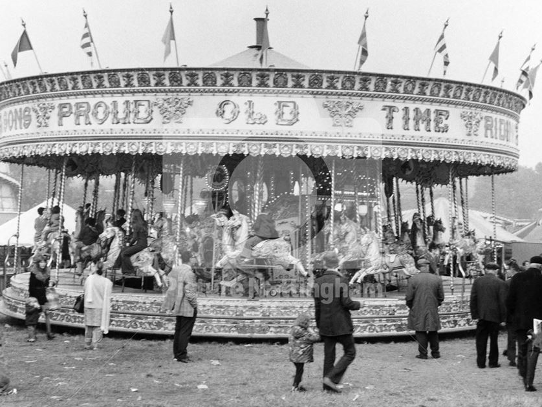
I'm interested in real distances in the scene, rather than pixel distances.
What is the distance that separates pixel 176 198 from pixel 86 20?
4.17 m

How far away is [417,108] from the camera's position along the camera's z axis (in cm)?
1518

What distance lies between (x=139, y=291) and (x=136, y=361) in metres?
5.26

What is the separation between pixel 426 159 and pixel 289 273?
3.54 meters

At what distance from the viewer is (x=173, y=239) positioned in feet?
50.7

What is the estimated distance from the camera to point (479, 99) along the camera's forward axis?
1597 cm

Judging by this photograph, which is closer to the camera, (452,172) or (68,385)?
(68,385)

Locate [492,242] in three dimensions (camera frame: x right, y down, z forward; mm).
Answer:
(6139, 1084, 22265)

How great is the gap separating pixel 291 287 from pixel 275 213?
2766 mm

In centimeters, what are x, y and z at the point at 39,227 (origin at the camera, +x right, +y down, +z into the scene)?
(-531, 55, 1840)

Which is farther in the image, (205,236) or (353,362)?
(205,236)

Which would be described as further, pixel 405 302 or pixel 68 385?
pixel 405 302

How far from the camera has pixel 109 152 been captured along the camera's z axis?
14.9 m

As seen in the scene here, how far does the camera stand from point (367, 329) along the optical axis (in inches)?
556

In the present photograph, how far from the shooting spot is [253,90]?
1441 centimetres

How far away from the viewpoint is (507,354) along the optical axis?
12.1 metres

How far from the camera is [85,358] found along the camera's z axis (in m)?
12.1

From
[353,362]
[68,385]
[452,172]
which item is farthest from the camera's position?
[452,172]

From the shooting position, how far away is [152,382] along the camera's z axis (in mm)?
10342

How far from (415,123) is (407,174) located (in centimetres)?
437

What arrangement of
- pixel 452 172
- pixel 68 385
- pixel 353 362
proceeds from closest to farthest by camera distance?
pixel 68 385
pixel 353 362
pixel 452 172

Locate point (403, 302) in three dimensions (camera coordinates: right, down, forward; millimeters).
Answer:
(2398, 1799, 14574)

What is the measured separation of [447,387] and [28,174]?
201ft
